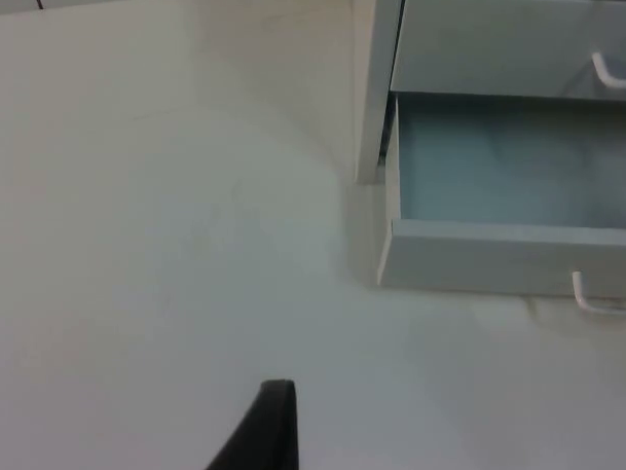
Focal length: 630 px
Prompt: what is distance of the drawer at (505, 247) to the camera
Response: 38.3 cm

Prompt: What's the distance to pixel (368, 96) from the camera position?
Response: 43.0 cm

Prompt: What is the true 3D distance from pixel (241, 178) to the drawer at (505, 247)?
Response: 22.0 cm

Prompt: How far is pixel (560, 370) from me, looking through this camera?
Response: 41.6 cm

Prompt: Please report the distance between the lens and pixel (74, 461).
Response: 37.8 cm

